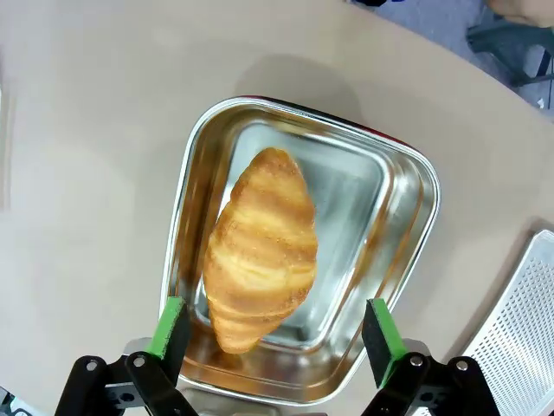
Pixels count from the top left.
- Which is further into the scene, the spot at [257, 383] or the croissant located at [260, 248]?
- The more distant is the spot at [257, 383].
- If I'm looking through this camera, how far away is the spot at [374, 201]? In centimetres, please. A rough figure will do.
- It's about 20 cm away.
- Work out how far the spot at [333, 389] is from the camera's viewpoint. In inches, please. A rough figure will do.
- 8 in or so.
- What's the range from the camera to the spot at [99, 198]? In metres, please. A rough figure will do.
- Looks like 0.21 m.
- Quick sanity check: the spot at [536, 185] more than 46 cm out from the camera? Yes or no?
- no
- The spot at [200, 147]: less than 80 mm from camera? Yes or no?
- no
